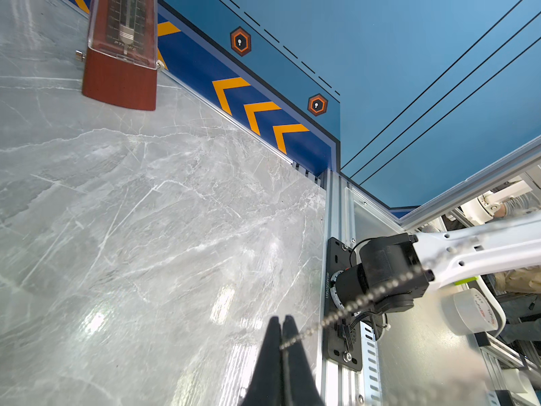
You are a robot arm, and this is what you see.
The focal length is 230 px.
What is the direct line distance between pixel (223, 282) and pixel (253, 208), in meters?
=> 0.131
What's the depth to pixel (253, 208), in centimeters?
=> 39.1
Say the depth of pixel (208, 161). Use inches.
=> 15.3
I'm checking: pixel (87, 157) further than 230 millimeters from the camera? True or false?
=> True.
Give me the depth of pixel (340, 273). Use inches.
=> 15.3
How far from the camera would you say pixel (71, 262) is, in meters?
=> 0.234
